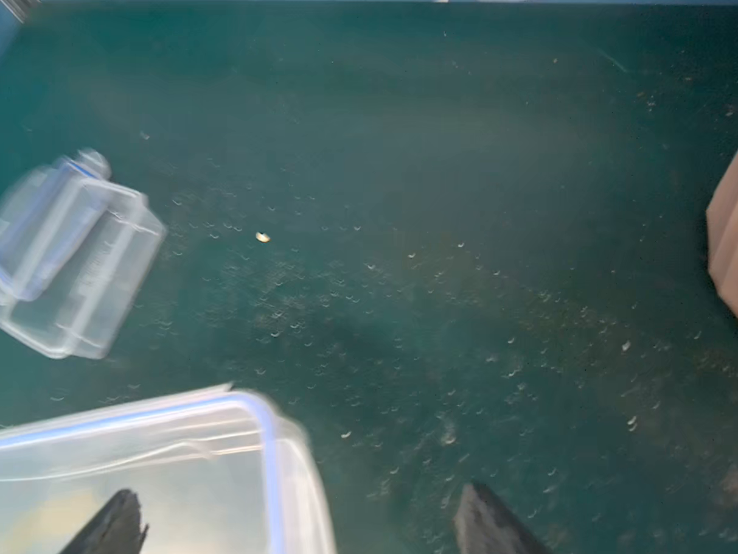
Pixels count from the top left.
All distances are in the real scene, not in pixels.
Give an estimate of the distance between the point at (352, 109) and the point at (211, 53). about 18.7 cm
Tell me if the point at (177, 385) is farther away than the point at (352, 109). no
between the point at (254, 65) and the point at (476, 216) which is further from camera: the point at (254, 65)
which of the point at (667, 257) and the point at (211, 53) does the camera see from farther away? the point at (211, 53)
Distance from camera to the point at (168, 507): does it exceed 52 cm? no
